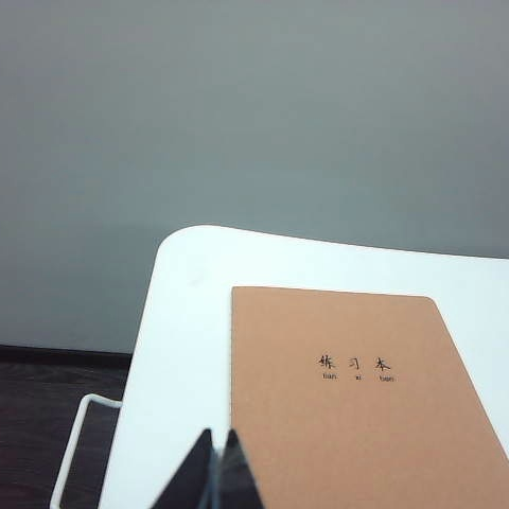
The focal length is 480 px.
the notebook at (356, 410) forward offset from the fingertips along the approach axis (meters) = 0.172
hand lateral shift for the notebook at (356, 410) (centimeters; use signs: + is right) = +7.1
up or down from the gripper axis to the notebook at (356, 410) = down
